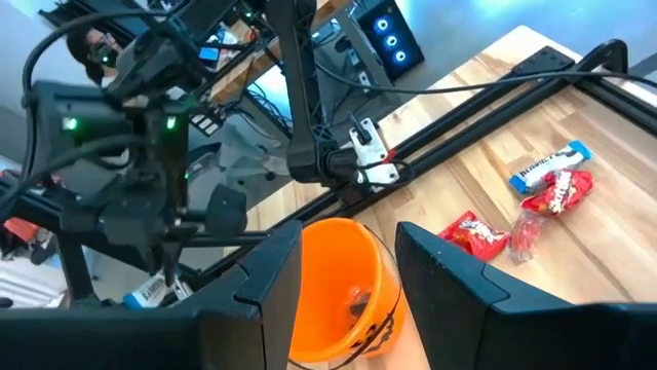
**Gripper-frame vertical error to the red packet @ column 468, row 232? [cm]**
down 15.3 centimetres

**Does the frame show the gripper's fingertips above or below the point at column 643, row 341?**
above

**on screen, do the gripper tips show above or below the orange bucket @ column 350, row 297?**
above

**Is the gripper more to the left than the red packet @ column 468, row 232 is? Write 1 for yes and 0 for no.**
1

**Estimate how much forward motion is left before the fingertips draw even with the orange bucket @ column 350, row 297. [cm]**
about 29.8 centimetres

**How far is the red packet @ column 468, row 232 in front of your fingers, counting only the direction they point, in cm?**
about 27.9 centimetres

